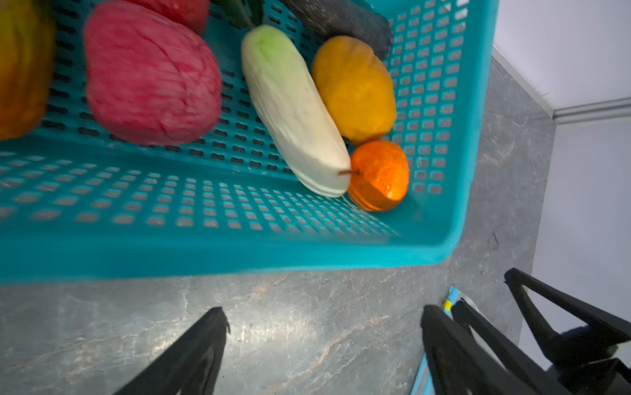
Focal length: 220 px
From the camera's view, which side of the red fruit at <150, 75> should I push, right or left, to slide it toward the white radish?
left

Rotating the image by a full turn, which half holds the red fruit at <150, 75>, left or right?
left

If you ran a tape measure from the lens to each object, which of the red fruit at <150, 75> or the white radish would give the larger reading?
the white radish

